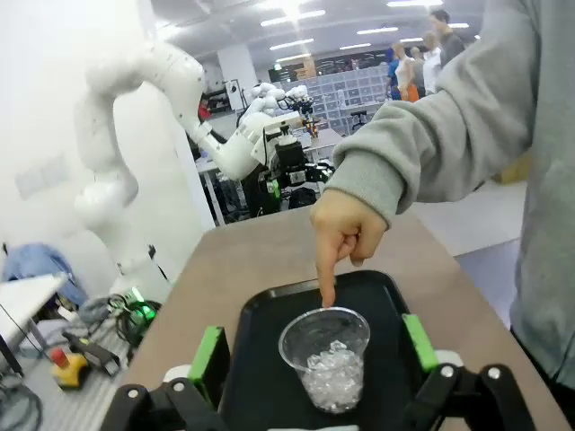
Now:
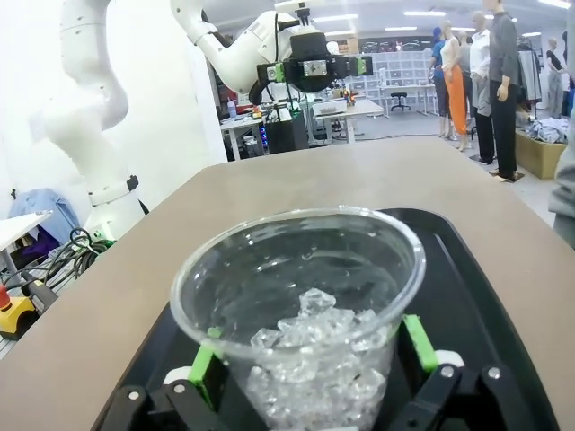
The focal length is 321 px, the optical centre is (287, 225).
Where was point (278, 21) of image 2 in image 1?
[265, 134]
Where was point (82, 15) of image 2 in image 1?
[96, 117]
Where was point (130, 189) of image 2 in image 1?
[151, 258]
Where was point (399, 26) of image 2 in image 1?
[353, 44]
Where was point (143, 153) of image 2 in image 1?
[131, 206]
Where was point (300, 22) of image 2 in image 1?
[282, 133]
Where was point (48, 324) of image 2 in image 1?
[138, 375]
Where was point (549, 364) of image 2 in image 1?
hidden
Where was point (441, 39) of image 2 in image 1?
[395, 58]
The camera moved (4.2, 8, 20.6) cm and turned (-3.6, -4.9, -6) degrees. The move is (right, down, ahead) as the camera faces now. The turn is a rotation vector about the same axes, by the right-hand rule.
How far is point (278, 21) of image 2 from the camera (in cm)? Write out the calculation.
Match in image 1: (265, 134)
Lens distortion: too large to triangulate
Depth by eye ~ 42.2 cm
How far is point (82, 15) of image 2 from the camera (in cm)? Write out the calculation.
Match in image 1: (96, 117)
Lens distortion: too large to triangulate
Depth by eye ~ 45.1 cm
